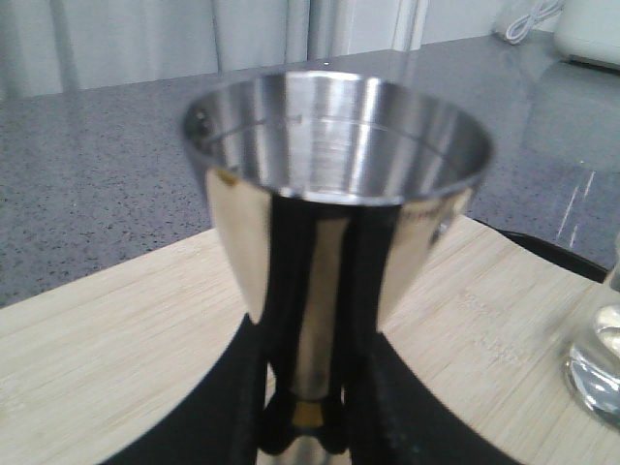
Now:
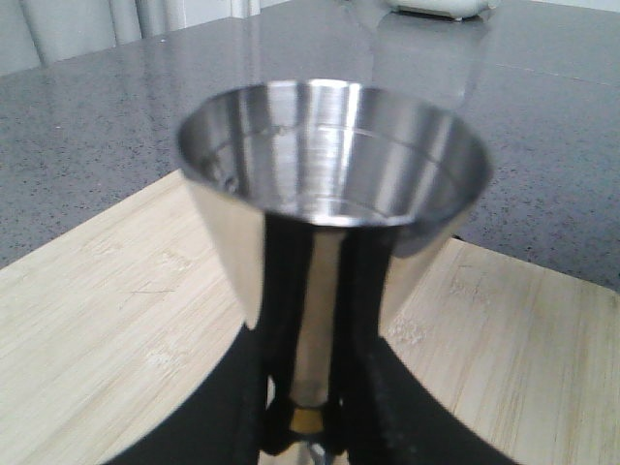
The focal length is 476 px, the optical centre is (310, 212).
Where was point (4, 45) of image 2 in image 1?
[193, 49]
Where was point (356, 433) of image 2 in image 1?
on the gripper
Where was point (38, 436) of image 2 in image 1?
hidden
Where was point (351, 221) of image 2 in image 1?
moved
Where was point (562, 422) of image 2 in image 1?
out of view
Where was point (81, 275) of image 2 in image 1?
hidden
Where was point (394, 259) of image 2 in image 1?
moved
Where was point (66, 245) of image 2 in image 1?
hidden
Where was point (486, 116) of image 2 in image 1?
out of view
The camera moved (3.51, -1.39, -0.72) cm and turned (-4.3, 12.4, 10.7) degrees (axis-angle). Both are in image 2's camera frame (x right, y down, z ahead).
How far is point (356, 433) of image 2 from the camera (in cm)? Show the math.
Match in image 1: it moves with the camera, so can't triangulate
Depth by eye ≈ 7.1 cm
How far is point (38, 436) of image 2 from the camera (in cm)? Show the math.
Match in image 1: hidden, so can't triangulate
Depth by eye ≈ 17.2 cm
